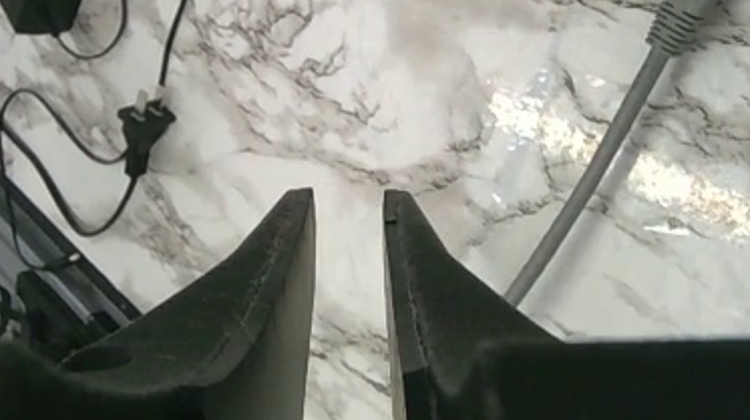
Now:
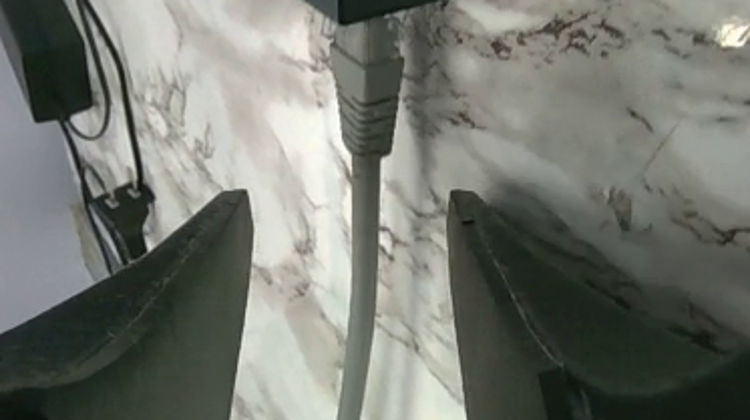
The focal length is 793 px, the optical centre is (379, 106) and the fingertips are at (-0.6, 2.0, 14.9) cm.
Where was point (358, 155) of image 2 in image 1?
[668, 53]
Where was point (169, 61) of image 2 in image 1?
out of view
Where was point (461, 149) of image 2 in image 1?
[725, 60]
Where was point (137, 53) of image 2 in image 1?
out of view
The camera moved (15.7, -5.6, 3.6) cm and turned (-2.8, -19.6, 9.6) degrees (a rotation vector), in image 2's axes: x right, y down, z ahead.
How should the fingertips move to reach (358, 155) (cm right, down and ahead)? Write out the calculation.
Same point in image 1: (668, 53)
Lens distortion: small
With the camera's turn undone = (668, 53) rotated by (2.8, 19.6, -9.6) degrees = (1017, -87)
Shift in x = 1017 - 358 = 659 px
Pixels from centre = 1017 - 379 = 638 px
Depth = (focal length · move right - pixels from centre · move ahead) / shift = (793 · 15.7 - 638 · 3.6) / 659 = (12450.1 - 2296.8) / 659 = 10153.3 / 659 = 15.4 cm
Right of the camera = (x - centre x) · depth / focal length = (358 - 379) · 15.4 / 793 = -0.4 cm
Down from the camera = (y - centre y) · depth / focal length = (155 - 106) · 15.4 / 793 = 1.0 cm
Offset = (right, down, depth) - fingertips = (-0.4, 1.0, 15.4) - (-0.6, 2.0, 14.9) = (0.2, -1.0, 0.5) cm
Would closing now pinch that exact spot? maybe
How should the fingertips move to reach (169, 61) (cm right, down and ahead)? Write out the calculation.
Same point in image 1: out of view, so can't triangulate
Estimated depth ≈ 31.4 cm
Right of the camera = (x - centre x) · depth / focal length = (169 - 379) · 31.4 / 793 = -8.3 cm
Down from the camera = (y - centre y) · depth / focal length = (61 - 106) · 31.4 / 793 = -1.8 cm
Offset = (right, down, depth) - fingertips = (-8.3, -1.8, 31.4) - (-0.6, 2.0, 14.9) = (-7.7, -3.8, 16.5) cm
Would closing now pinch that exact spot? no
